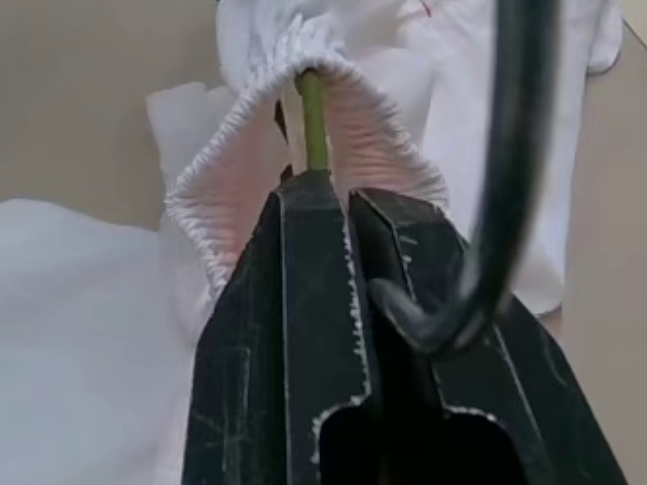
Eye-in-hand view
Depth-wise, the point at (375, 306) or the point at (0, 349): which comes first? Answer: point at (375, 306)
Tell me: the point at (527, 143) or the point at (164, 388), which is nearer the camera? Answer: point at (527, 143)
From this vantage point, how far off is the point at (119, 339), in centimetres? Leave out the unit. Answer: 27.6
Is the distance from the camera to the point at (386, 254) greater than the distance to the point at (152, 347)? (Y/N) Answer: N
